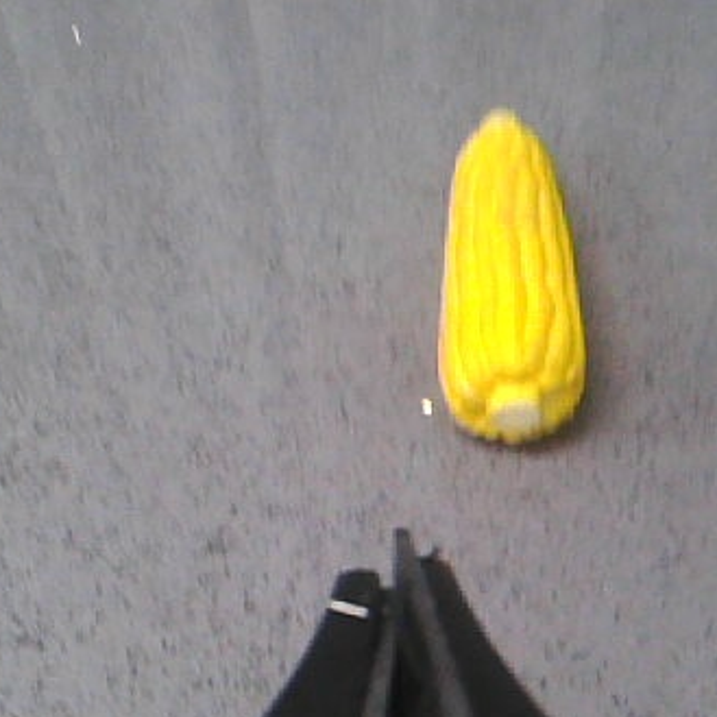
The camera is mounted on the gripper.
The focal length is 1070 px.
> Which way is the corn from the fingertips, left or right, and how far, in centimetres? Answer in a sentence.
The lateral shift required before the jaws line up with the corn is 3.9 centimeters to the right.
> What is the depth gap between the gripper fingertips and the corn, along the approach direction only, in centimetres? Answer in a sentence.
Measured along the approach axis, the fingertips are short of the corn by 24.8 centimeters.
